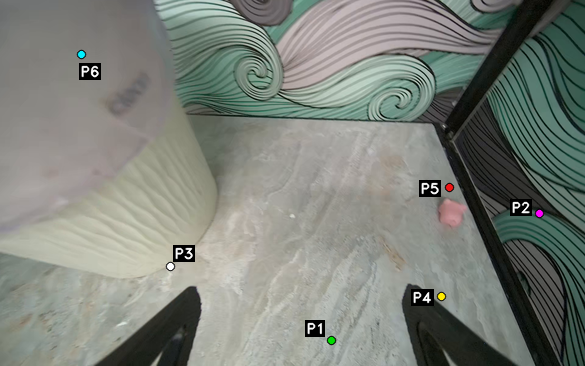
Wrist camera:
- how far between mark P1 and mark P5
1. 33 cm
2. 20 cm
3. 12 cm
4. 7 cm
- 1
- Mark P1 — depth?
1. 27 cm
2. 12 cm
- 1
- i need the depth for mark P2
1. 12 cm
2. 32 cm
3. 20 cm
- 2
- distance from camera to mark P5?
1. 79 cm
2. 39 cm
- 2
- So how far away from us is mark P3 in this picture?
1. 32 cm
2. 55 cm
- 1
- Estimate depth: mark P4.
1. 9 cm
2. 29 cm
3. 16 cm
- 2
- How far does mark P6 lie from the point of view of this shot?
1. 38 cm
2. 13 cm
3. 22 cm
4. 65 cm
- 2
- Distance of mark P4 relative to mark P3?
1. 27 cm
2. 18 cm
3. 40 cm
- 3
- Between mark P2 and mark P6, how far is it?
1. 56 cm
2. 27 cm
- 1
